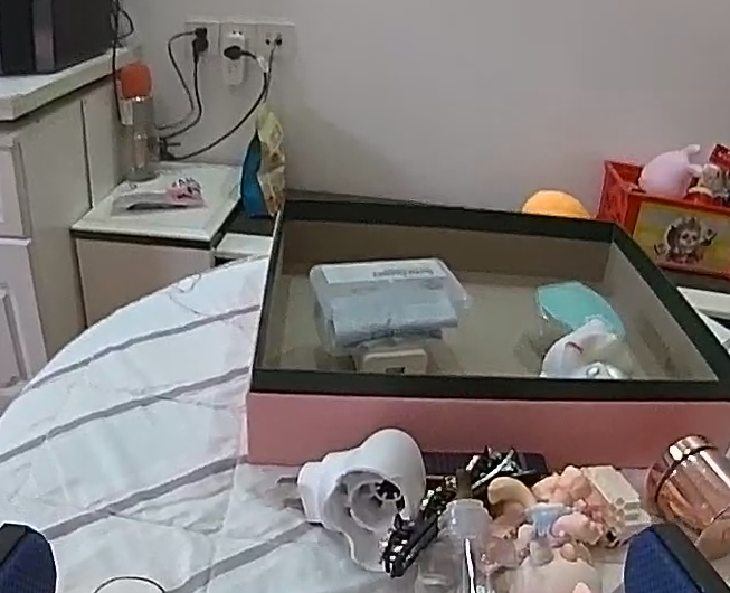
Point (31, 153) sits 109.5 cm from the camera.
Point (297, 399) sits 33.5 cm from the camera.
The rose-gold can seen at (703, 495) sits 29.9 cm from the camera.
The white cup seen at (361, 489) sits 31.0 cm from the camera.
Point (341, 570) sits 29.1 cm from the camera.
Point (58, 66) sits 119.7 cm from the camera.
